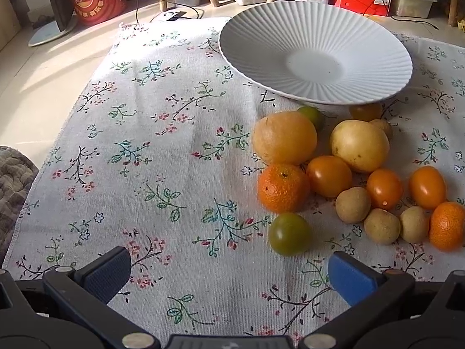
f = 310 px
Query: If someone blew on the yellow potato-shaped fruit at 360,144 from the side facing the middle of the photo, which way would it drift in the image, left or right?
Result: right
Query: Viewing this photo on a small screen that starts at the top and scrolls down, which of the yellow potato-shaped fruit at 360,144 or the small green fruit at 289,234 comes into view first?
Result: the yellow potato-shaped fruit
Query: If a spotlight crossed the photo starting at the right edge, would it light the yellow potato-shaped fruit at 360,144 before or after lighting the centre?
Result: before
